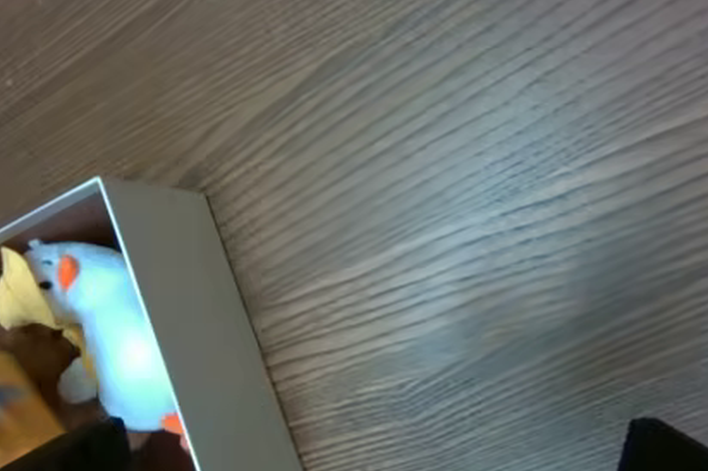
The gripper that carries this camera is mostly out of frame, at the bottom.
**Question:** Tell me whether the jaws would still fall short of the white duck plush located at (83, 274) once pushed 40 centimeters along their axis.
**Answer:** No

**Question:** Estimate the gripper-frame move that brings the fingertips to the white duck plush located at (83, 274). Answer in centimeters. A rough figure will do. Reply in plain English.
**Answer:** Measured from the fingertips in the gripper's own frame, the white duck plush located at (83, 274) lies 16 centimeters left, 7 centimeters down and 20 centimeters forward.

